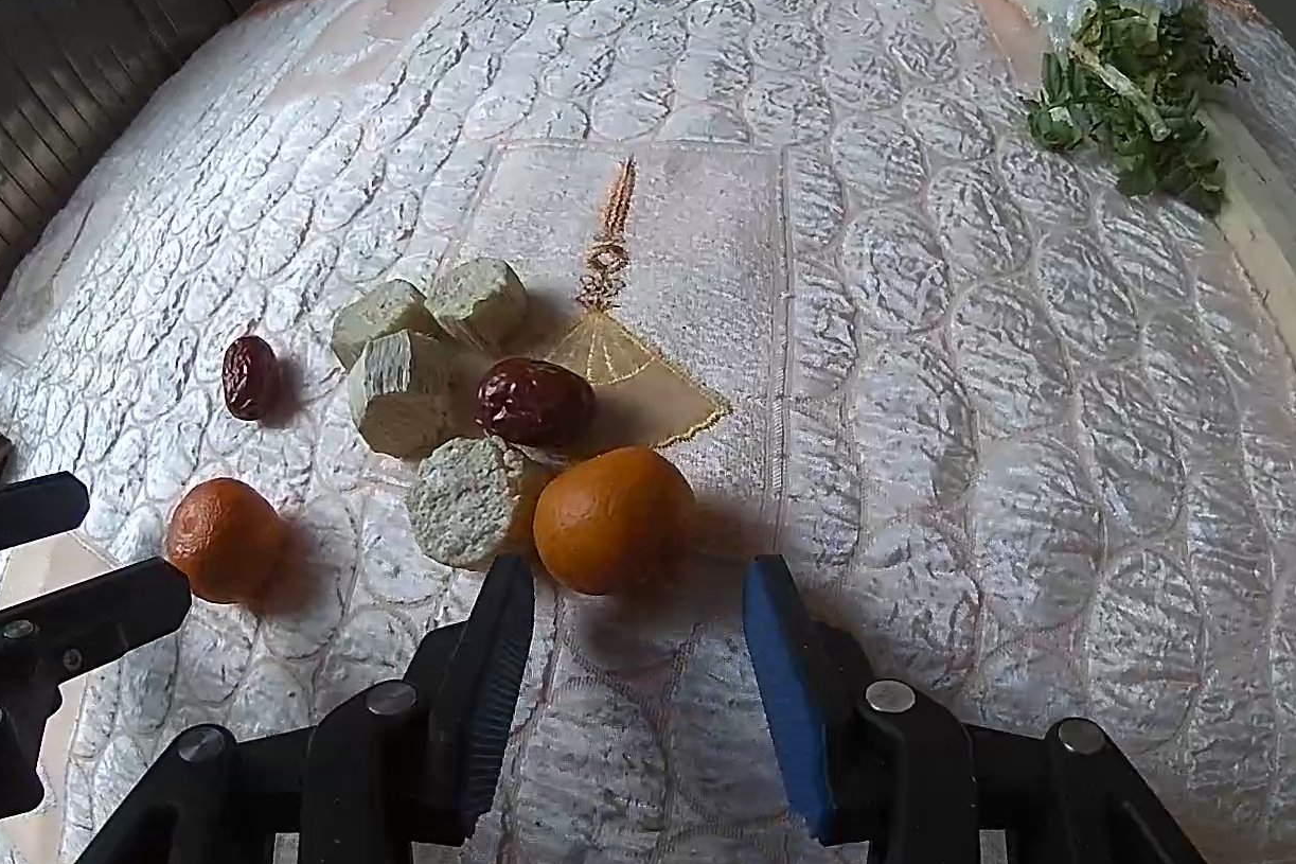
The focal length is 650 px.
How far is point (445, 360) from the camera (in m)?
0.16
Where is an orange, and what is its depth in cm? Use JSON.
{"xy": [613, 518], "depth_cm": 11.3}
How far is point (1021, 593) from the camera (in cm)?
11.2
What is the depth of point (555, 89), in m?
0.23
